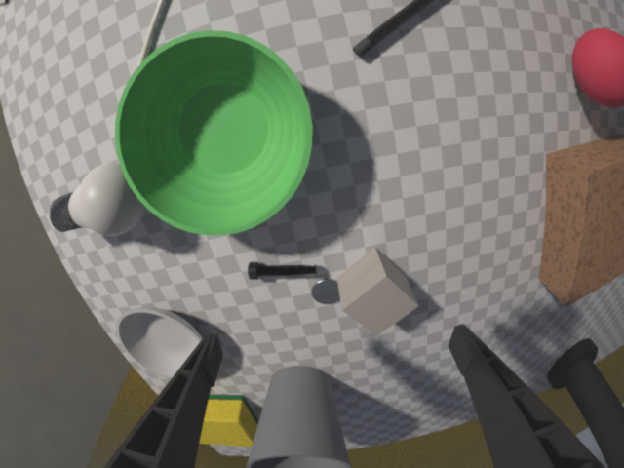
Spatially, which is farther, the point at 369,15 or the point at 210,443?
the point at 210,443

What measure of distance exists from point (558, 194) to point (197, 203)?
0.246 metres

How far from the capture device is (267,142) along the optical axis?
0.536 feet

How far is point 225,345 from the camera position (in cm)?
24.4

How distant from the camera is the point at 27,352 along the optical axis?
1.073 ft

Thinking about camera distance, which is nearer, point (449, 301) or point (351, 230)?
point (351, 230)

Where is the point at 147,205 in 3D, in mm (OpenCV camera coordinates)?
(-89, -16, 145)

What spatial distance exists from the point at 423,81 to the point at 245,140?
0.110 metres

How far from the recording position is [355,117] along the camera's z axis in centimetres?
16.2

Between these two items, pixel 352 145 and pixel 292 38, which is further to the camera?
pixel 352 145

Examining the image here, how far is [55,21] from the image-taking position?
0.117 meters

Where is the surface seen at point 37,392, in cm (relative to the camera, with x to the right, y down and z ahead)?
(-48.9, 28.2, 31.6)

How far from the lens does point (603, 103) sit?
11.9 cm

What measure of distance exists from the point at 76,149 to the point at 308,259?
18.9 cm

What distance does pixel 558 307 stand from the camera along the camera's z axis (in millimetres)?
238

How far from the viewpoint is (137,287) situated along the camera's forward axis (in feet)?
0.708

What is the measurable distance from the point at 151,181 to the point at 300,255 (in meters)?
0.108
